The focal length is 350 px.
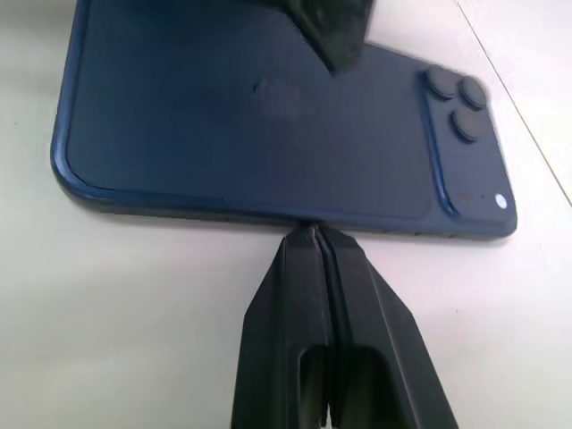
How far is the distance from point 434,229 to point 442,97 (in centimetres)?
6.0

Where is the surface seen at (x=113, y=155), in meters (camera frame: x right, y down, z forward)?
(-0.041, -0.014, 0.086)

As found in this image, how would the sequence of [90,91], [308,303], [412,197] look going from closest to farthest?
[308,303] → [90,91] → [412,197]

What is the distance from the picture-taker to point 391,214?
11.5 centimetres

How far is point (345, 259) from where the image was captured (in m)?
0.071

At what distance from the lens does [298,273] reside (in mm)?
68

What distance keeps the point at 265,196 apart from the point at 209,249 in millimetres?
23

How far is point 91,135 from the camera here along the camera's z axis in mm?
86

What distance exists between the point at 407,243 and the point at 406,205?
0.057 ft

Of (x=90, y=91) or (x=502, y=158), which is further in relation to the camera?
(x=502, y=158)

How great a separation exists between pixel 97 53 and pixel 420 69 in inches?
4.91

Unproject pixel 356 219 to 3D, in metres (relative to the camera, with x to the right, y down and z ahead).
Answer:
(0.022, 0.002, 0.106)

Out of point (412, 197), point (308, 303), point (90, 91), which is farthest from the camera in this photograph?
point (412, 197)

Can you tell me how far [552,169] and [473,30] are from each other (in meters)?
0.103

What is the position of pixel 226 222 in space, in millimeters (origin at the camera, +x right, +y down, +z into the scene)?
(-16, 3, 102)

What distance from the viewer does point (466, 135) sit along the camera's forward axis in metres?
0.145

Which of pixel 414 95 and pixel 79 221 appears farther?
pixel 414 95

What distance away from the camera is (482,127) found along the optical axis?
154 mm

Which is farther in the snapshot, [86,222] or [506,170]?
[506,170]

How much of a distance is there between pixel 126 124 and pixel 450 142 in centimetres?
12.0

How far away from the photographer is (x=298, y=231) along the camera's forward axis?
0.289 feet

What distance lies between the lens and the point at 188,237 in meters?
0.101

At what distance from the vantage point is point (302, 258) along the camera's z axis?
7.2 cm
